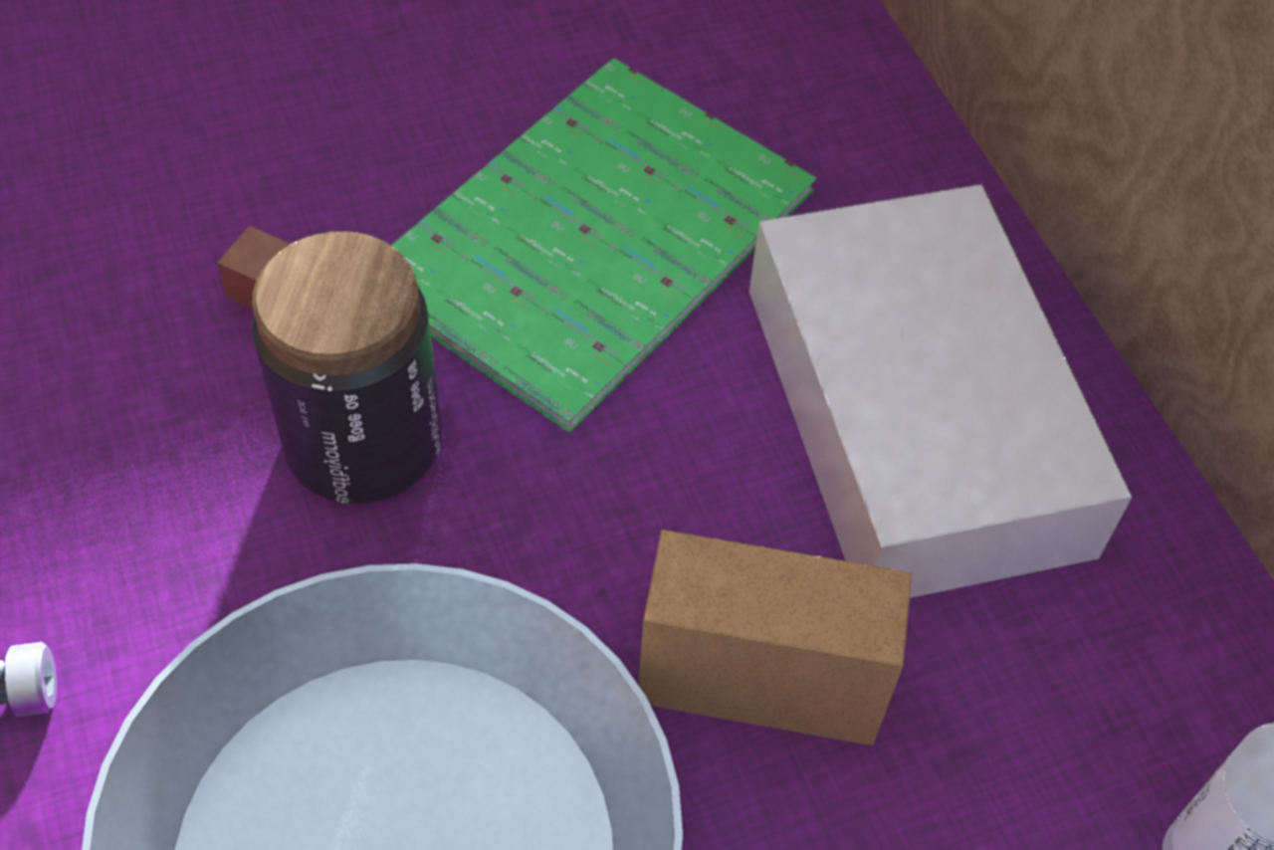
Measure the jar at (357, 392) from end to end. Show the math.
Physical size: about 13.3 cm
Edge pixels: (318, 235), (384, 499)
Size in the image = sqrt((384 - 318)^2 + (499 - 235)^2) = 272 px
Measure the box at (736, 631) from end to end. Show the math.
Physical size: about 10.7 cm
Edge pixels: (644, 616), (903, 660)
Size in the image = sqrt((903 - 644)^2 + (660 - 616)^2) = 263 px
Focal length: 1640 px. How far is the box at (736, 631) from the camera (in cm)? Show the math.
Depth = focal length * physical size / size in the image = 1640 * 10.7 / 263 = 66.7 cm
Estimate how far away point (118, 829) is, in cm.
66.9
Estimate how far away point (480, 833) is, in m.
0.70
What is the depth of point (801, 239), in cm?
82.5
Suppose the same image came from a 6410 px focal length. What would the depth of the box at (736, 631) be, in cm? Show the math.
Depth = focal length * physical size / size in the image = 6410 * 10.7 / 263 = 260.8 cm
